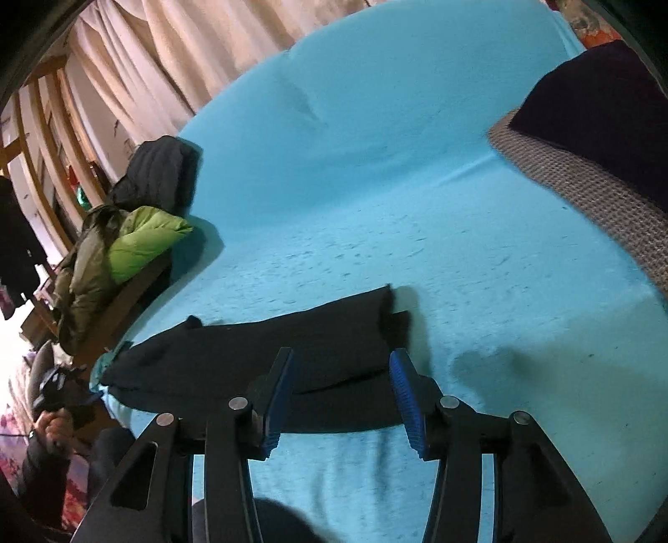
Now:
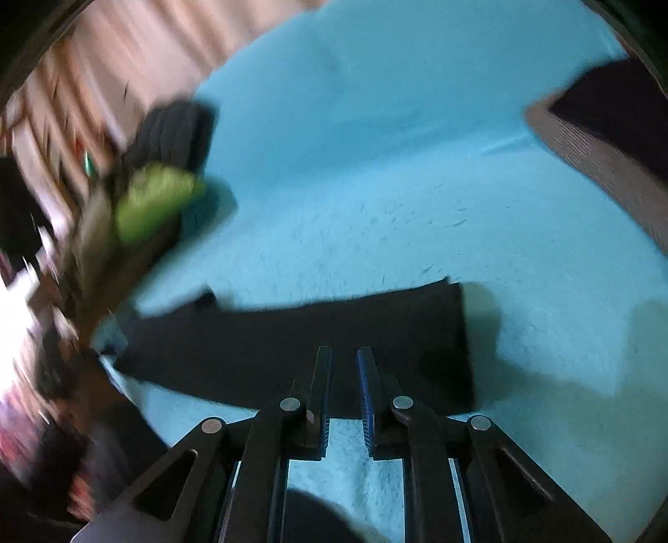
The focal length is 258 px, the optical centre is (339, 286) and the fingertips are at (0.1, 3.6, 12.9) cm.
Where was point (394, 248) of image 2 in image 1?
[354, 279]
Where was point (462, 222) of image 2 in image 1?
[418, 250]
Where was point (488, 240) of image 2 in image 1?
[439, 266]
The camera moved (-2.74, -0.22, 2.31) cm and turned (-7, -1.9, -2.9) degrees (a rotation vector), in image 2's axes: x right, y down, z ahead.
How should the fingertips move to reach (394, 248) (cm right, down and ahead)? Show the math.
In image 1: (354, 279)
Lens distortion: small
With the camera's turn undone = (354, 279) rotated by (7, 1.9, 2.9) degrees = (364, 248)
Parallax in x = 364 - 394 = -30 px
Pixels from centre = 364 - 339 = 25 px
Depth = (focal length * move right - pixels from centre * move ahead) / parallax = (258 * (-2.74) - 25 * 2.31) / (-30) = (-706.92 - 57.75) / (-30) = -764.67 / (-30) = 25.5 cm
Right of the camera ≈ 5.5 cm
Down from the camera ≈ -3.9 cm
From the fingertips = (right, down, depth) - fingertips = (5.5, -3.9, 25.5) - (0.1, 3.6, 12.9) = (5.4, -7.5, 12.6) cm
Between the fingers? no
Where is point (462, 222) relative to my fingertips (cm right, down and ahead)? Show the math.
In image 1: (418, 250)
Lens distortion: too large to triangulate
Depth by eye ≈ 24.1 cm
Right of the camera ≈ 12.8 cm
Down from the camera ≈ -6.7 cm
From the fingertips = (right, down, depth) - fingertips = (12.8, -6.7, 24.1) - (0.1, 3.6, 12.9) = (12.7, -10.3, 11.2) cm
Between the fingers? no
